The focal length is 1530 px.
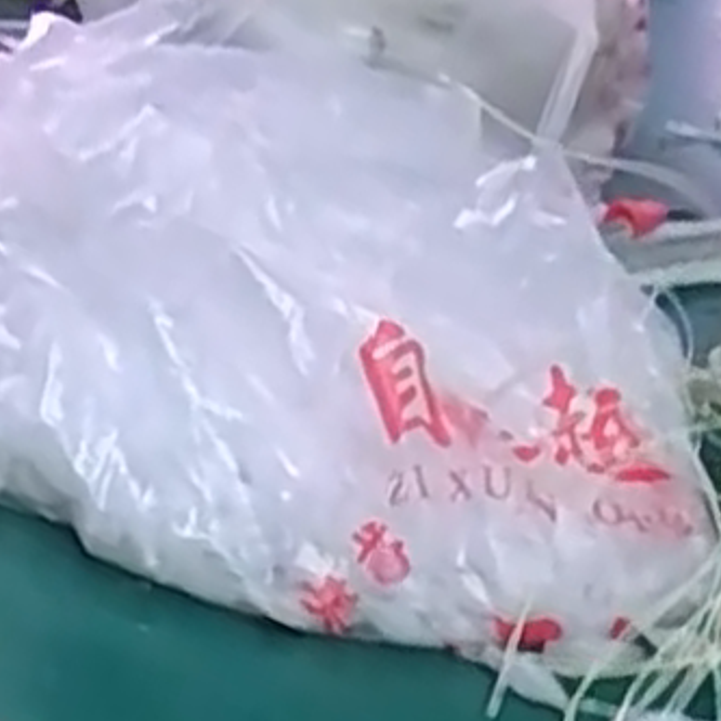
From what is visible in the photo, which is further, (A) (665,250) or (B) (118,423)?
(A) (665,250)

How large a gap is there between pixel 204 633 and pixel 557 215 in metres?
0.197

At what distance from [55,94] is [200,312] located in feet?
0.367

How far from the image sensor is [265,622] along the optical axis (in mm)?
496

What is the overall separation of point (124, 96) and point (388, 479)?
20.5 cm

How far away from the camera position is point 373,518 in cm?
50.1

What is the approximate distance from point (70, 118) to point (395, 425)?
0.630 ft

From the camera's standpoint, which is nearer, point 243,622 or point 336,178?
point 243,622

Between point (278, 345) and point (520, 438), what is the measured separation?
92 mm

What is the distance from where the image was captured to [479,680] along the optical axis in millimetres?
492

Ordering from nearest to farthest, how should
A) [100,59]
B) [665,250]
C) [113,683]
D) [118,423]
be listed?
1. [113,683]
2. [118,423]
3. [100,59]
4. [665,250]

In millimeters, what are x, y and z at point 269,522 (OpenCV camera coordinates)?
(-30, 53, 500)

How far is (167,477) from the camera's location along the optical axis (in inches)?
20.02

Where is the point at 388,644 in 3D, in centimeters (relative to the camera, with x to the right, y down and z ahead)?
(0.9, 9.2, 49.8)

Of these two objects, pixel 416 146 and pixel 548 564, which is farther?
pixel 416 146

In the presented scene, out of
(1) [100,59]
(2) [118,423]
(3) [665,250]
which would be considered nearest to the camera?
(2) [118,423]

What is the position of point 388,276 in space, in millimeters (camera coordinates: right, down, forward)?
(10, -30, 544)

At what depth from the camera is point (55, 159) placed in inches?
23.17

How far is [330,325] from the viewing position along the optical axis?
53.2 cm

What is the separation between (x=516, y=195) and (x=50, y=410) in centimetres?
17.9

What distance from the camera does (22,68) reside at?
597 millimetres

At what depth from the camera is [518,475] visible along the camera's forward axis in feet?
1.727

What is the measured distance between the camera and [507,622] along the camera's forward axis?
497mm
